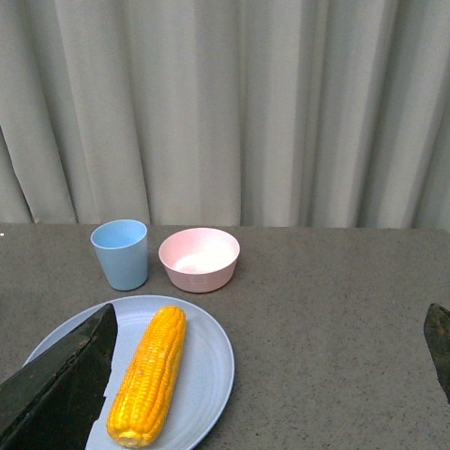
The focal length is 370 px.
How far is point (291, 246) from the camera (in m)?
0.643
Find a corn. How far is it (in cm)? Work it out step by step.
Pixel: (149, 375)
Edge pixels: (129, 368), (174, 385)
Size in the image = √((174 − 129)² + (385 − 368)²) = 48 px
Actual size ≈ 4.8 cm
Distance from the camera = focal length × actual size / size in the image = 370 × 4.8 / 48 = 37.0 cm
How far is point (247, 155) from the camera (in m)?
0.664
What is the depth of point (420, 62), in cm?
56.7
